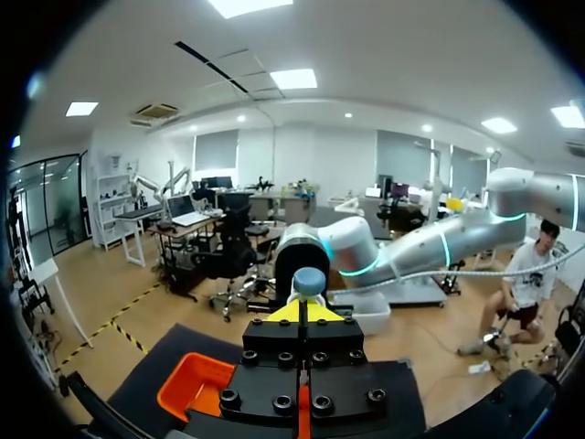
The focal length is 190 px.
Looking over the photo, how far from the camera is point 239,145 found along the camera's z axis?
16.014 ft

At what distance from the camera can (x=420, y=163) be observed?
4.321 meters

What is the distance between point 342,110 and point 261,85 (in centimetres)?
162.7

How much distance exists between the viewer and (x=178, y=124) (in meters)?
3.307

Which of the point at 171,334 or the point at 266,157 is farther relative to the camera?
the point at 266,157

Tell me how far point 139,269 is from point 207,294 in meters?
1.354

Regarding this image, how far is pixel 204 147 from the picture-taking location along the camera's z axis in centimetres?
505.2

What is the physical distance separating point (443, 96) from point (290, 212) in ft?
11.098

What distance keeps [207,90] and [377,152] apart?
411.1 centimetres

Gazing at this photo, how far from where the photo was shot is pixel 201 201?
4.019m

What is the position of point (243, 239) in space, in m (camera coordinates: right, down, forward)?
(-0.529, 0.094, 1.711)

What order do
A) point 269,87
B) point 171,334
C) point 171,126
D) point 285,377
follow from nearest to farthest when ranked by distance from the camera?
point 285,377, point 171,334, point 269,87, point 171,126

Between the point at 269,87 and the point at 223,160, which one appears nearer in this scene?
the point at 269,87

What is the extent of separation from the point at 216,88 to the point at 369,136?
3705mm

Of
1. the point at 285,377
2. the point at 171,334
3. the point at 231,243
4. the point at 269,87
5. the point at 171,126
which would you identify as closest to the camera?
the point at 285,377

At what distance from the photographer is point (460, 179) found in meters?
4.143

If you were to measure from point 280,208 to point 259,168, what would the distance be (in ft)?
5.929

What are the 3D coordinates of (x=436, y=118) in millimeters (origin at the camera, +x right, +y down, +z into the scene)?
(2476, -2033, 2495)

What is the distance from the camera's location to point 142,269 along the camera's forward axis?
2025mm

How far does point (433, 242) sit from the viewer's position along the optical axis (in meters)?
0.321

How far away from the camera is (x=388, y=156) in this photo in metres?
4.438

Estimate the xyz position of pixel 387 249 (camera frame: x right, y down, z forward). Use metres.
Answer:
(0.186, 0.045, 0.394)
